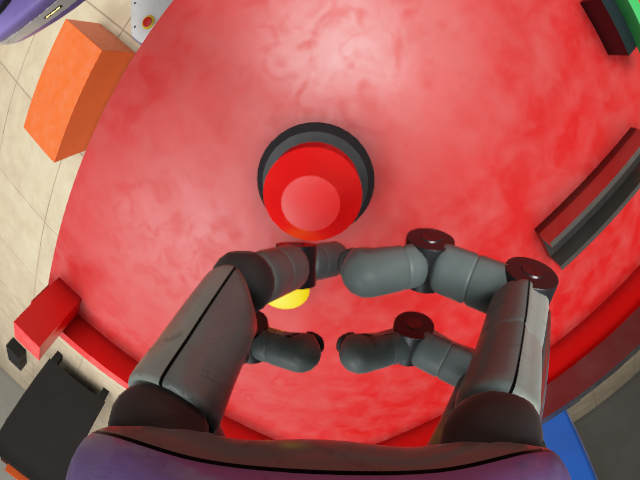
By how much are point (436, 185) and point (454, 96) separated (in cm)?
8.9

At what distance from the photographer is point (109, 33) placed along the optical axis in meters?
0.810

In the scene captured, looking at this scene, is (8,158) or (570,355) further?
(8,158)

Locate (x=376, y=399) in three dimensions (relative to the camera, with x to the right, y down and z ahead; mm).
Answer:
(93, 262, 442)

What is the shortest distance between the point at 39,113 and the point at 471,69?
144.9cm

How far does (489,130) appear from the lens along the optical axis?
0.248 metres

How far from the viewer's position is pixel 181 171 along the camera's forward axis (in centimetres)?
28.2

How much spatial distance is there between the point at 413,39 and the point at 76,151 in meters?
1.416

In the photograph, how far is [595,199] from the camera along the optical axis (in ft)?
0.765

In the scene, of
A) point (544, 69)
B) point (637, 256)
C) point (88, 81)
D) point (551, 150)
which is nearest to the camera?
point (544, 69)

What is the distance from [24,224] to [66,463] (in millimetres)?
1860

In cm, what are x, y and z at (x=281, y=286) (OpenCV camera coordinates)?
(-1.2, 1.4, 9.0)

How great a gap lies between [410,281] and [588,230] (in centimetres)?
34.4

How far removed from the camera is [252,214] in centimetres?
30.1

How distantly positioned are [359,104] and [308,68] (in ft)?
0.182

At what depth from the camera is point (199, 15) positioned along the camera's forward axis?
209mm

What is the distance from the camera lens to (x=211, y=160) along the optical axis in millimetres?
276

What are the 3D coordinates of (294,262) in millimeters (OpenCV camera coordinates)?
(-8, 7, 99)

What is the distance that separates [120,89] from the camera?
9.46 inches

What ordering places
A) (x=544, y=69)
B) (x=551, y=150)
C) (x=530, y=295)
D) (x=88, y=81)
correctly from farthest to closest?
(x=88, y=81)
(x=551, y=150)
(x=544, y=69)
(x=530, y=295)

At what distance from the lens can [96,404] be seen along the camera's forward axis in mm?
1868

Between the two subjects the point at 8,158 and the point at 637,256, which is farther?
the point at 8,158

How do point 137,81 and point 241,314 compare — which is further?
point 137,81
